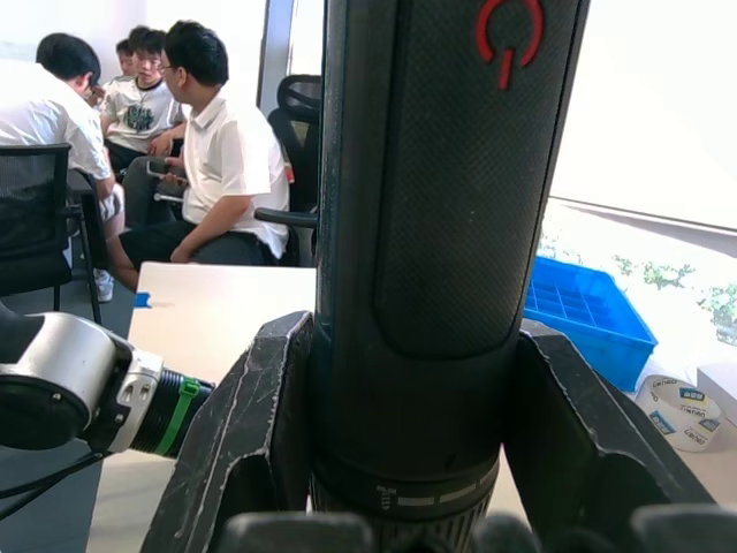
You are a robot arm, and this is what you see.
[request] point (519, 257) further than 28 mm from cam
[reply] yep
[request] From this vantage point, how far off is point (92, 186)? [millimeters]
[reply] Estimated at 1381 mm.
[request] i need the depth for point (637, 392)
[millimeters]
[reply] It's 539 mm away.
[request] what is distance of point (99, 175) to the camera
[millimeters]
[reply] Close to 1493 mm.
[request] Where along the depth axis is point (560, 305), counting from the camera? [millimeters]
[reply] Around 734 mm.
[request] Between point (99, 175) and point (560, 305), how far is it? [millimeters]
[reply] My estimate is 1462 mm.
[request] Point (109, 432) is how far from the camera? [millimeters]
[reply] 283 mm from the camera.
